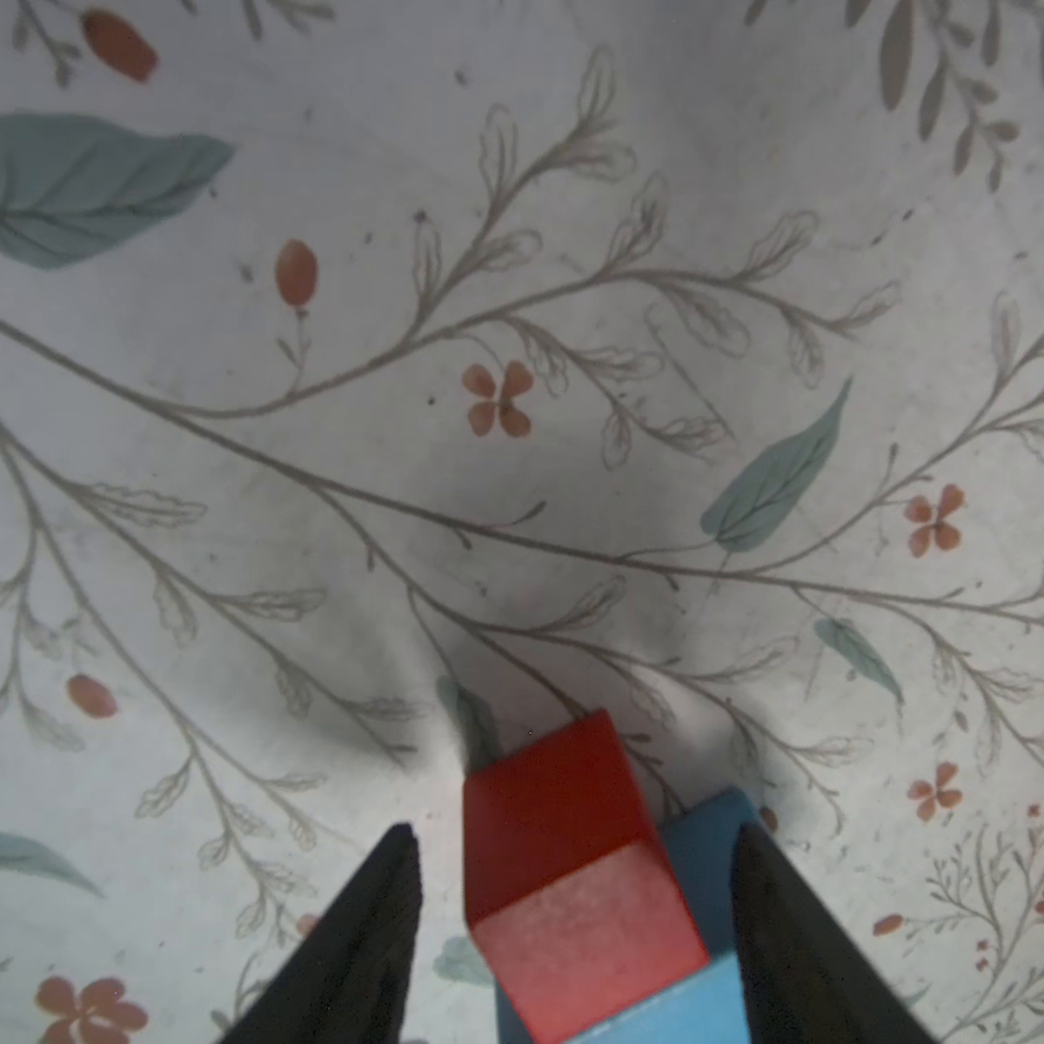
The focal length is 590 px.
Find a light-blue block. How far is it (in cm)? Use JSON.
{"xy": [707, 832], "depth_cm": 11.6}
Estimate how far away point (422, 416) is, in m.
0.092
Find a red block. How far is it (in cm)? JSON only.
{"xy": [580, 922], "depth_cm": 8.7}
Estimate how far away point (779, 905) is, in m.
0.076
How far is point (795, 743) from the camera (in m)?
0.122
